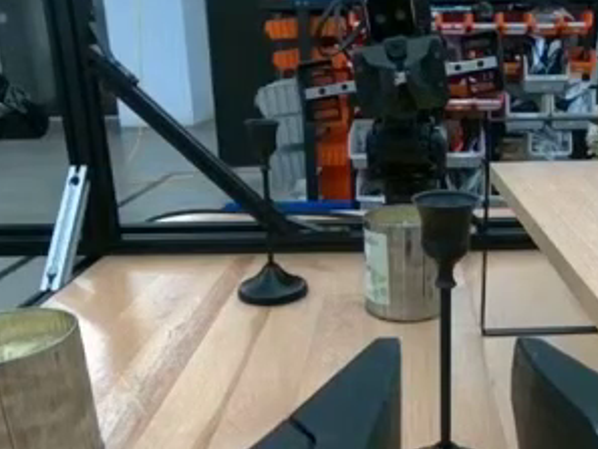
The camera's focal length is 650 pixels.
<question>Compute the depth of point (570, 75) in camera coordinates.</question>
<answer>Around 211.5 cm.</answer>
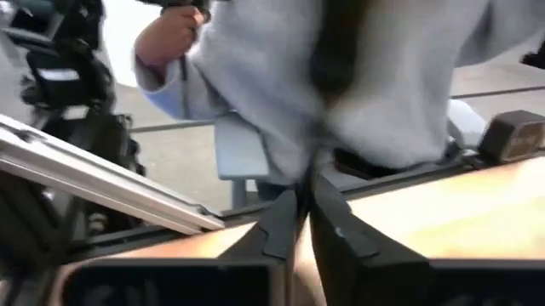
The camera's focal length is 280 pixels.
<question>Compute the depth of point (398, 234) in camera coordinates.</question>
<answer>Around 23.9 cm.</answer>
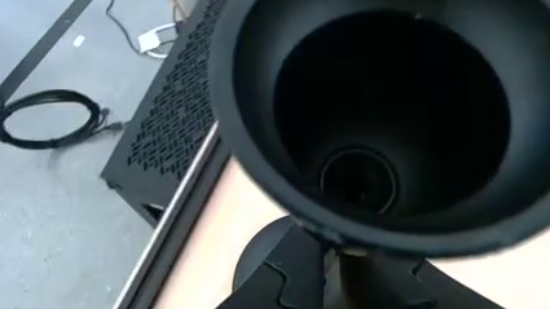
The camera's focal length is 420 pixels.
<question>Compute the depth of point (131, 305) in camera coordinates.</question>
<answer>Around 31.3 cm.</answer>
